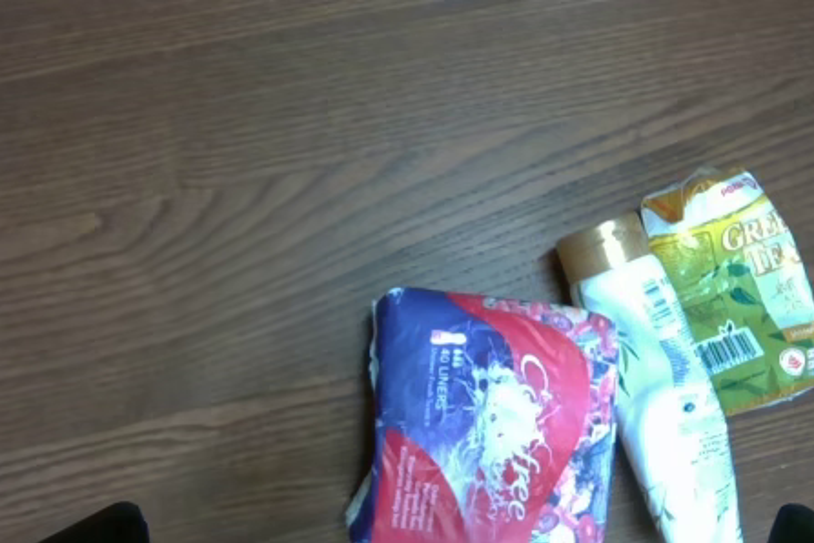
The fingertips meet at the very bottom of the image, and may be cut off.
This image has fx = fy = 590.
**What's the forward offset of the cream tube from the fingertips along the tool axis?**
About 7.4 inches, forward only.

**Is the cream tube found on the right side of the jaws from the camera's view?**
Yep.

